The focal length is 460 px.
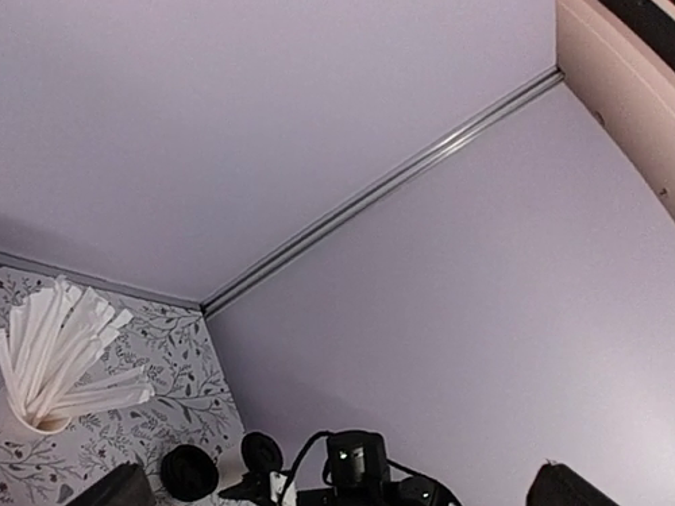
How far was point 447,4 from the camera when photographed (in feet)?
1.928

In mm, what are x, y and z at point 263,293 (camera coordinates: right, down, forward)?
(-163, 89, 1009)

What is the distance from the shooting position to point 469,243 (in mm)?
848

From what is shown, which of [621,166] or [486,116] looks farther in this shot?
[486,116]

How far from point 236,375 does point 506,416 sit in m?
0.577

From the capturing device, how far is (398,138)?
0.835 metres

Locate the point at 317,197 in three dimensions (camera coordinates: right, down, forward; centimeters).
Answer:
(-3.8, -10.8, 89.1)

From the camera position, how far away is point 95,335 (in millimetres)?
424

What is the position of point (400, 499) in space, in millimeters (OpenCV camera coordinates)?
(75, 294, 492)

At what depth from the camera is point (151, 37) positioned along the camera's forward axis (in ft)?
1.480

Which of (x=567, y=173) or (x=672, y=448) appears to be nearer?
(x=672, y=448)

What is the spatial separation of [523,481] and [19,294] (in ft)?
2.891

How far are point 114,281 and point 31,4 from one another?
1.846 ft

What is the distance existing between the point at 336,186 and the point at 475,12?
417 mm

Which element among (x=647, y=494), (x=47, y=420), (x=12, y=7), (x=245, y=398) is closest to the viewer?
(x=12, y=7)

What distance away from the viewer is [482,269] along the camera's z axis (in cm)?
82.7

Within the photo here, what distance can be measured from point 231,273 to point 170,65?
566 millimetres

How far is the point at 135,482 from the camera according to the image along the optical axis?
87 millimetres

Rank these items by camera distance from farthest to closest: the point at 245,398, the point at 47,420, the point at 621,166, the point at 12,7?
the point at 245,398 > the point at 621,166 > the point at 47,420 > the point at 12,7

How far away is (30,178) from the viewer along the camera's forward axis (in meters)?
0.522

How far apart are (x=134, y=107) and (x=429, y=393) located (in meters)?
0.676

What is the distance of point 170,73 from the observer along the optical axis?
1.659 feet

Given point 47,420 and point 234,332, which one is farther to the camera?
point 234,332
